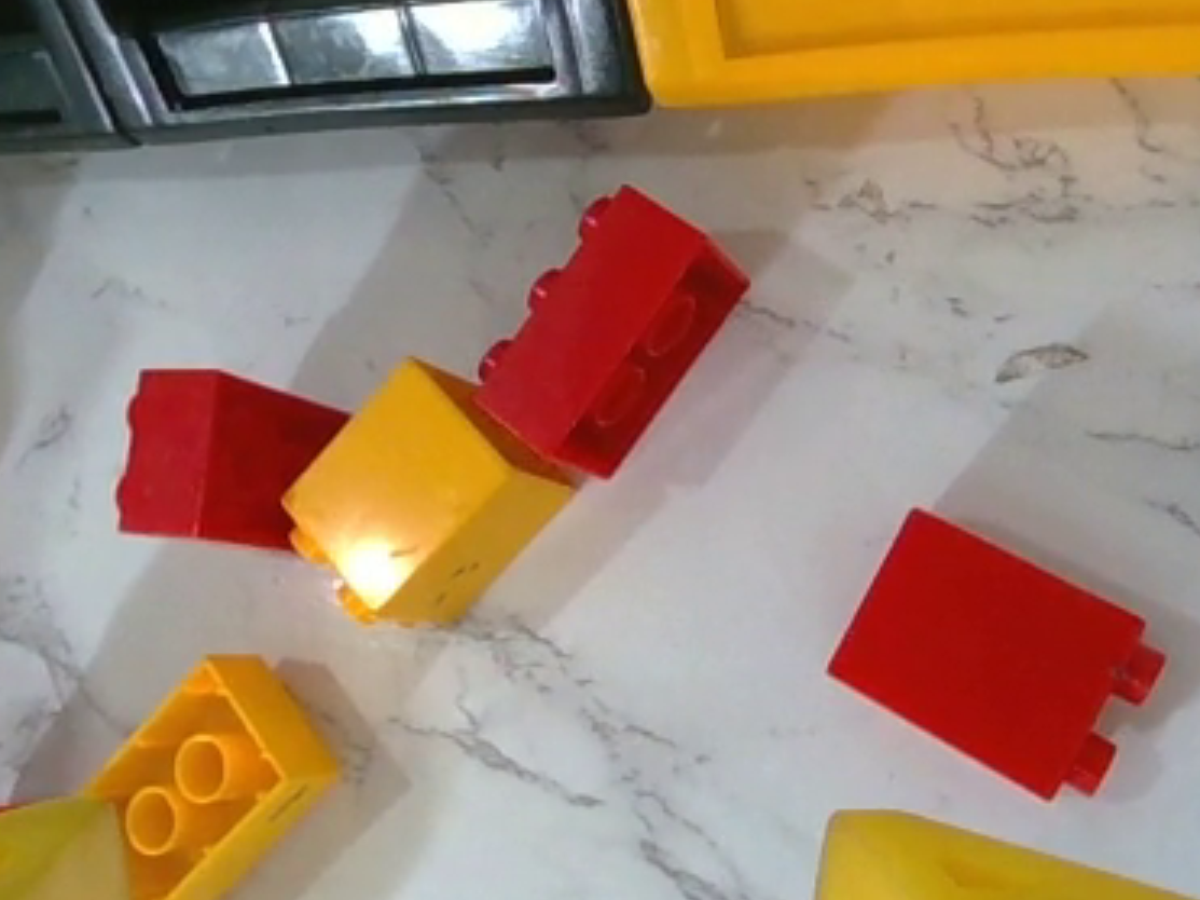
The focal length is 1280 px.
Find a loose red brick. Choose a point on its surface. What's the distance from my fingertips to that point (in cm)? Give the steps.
Where the fingertips would meet: at (473, 871), depth ≈ 9.3 cm
Loose red brick: at (991, 649), depth ≈ 20.0 cm
Ahead = object depth - fingertip depth = 20.0 - 9.3 = 10.7 cm
Right of the fingertips ≈ 8.2 cm
Down from the fingertips ≈ 0.6 cm
Distance = sqrt(ahead^2 + right^2 + down^2) = sqrt(10.7^2 + 8.2^2 + 0.6^2) = 13.5 cm
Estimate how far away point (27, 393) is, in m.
0.324
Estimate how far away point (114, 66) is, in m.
0.270
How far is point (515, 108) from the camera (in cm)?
24.2
